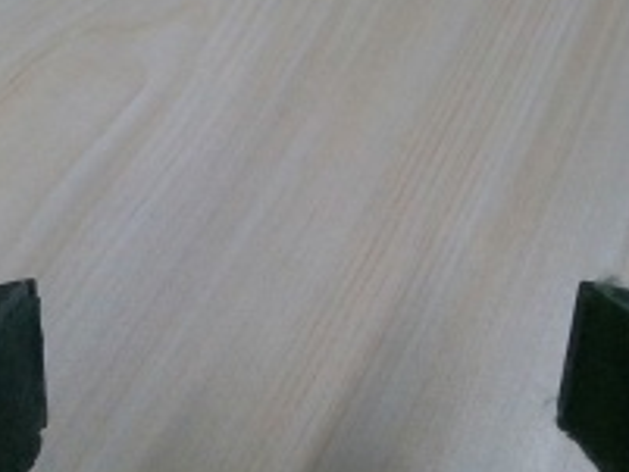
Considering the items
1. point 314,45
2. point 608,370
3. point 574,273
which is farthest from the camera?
point 314,45

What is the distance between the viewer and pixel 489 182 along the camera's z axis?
6.94 inches

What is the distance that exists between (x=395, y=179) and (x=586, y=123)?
5.8cm

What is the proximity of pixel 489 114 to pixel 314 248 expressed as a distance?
65 millimetres

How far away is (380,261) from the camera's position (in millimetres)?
160

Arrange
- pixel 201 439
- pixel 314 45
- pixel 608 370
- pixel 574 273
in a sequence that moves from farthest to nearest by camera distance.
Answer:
pixel 314 45
pixel 574 273
pixel 201 439
pixel 608 370

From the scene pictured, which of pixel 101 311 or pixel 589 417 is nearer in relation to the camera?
pixel 589 417

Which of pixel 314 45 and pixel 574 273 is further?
pixel 314 45

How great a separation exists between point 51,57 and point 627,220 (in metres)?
0.153

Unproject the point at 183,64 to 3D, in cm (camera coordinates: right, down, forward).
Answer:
(-3.5, -4.6, 18.1)

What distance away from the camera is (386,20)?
0.661 ft

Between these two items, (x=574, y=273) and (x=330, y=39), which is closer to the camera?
(x=574, y=273)

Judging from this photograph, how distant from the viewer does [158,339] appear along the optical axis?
14.2cm

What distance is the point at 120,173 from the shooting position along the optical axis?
0.161m

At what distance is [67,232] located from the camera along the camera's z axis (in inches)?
5.95

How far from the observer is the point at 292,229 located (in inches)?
6.33

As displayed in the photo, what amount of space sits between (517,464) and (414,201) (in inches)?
2.54

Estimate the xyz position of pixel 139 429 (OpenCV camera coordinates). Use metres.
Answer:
(-0.035, 0.039, 0.132)

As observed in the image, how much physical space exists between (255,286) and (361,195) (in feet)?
0.119

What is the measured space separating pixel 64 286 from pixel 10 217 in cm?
2.2

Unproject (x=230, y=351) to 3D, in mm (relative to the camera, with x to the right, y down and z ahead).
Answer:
(-18, 25, 143)

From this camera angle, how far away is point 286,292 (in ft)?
0.499

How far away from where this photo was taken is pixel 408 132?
18.1 centimetres
